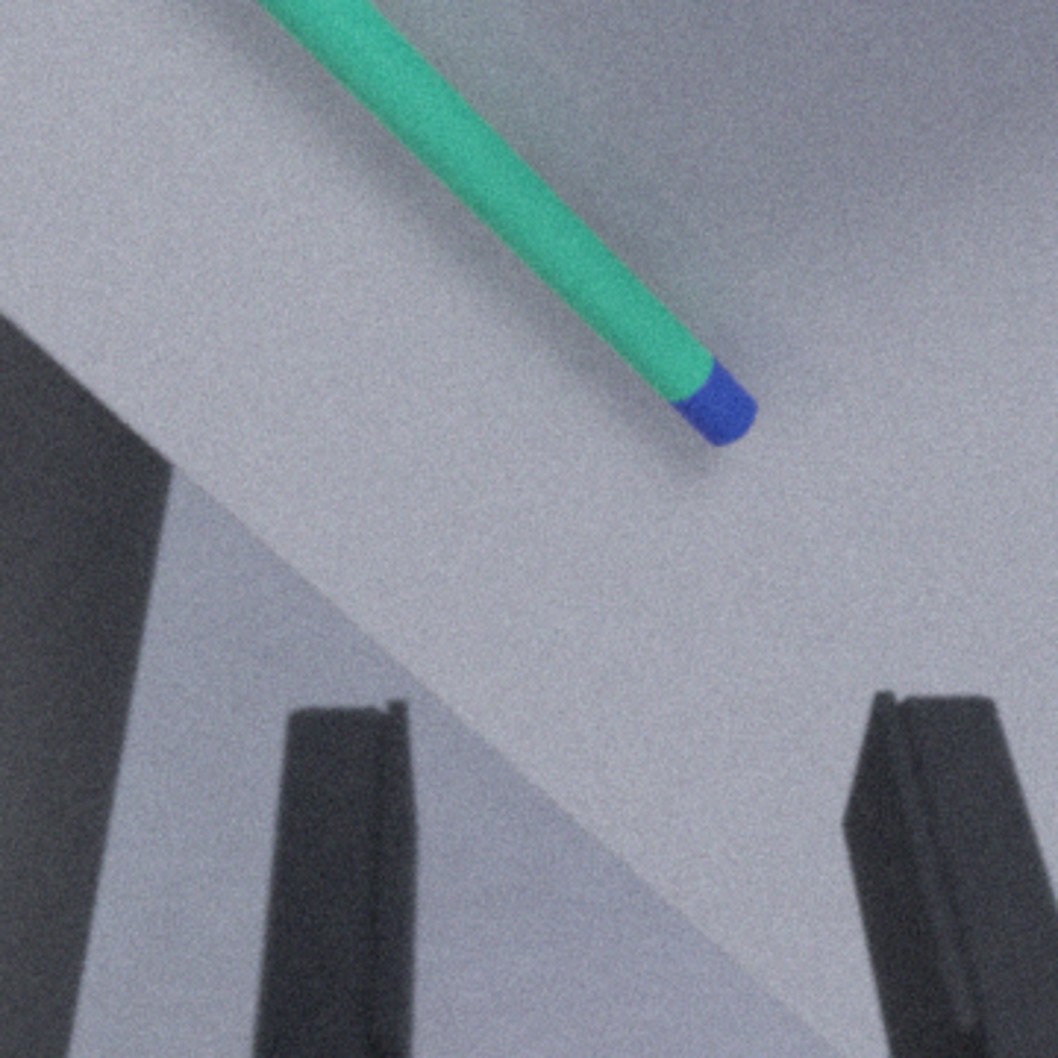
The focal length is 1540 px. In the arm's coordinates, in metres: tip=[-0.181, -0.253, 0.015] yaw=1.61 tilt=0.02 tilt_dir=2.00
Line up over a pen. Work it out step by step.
Pen: at (518, 207)
Going straight down, the gripper lands at: (557, 103)
Gap right in the image ≈ -0.005 m
Gap up in the image ≈ -0.010 m
Image right, in the arm's axes = (cos(yaw), sin(yaw)) = (cos(1.61), sin(1.61)) = (-0.039, 0.999)
Image up, in the arm's axes = (-sin(yaw), cos(yaw)) = (-0.999, -0.039)
Move = gap right × image right + gap up × image up = -0.005 × (-0.039, 0.999) + (-0.010) × (-0.999, -0.039) = (0.010, -0.005) m
Goal = tip + move = (-0.181, -0.253) + (0.010, -0.005) = (-0.171, -0.258) m
Length of the move = √(0.010² + (-0.005)²) = 0.011 m
Lined up before moving (within 0.02 m)? 0.011 < 0.02, so yes
